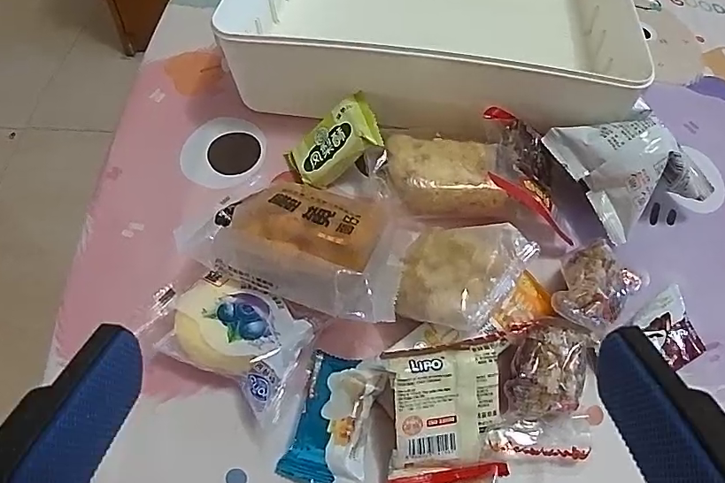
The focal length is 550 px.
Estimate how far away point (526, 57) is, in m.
0.468
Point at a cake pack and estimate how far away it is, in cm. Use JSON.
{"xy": [301, 237], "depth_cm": 29.4}
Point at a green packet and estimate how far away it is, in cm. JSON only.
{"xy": [336, 149], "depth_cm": 36.7}
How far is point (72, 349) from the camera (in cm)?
31.2
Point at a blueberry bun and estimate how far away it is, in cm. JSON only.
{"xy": [235, 330], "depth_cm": 28.7}
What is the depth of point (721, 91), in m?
0.448
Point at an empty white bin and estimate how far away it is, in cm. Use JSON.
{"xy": [429, 20], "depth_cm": 49.6}
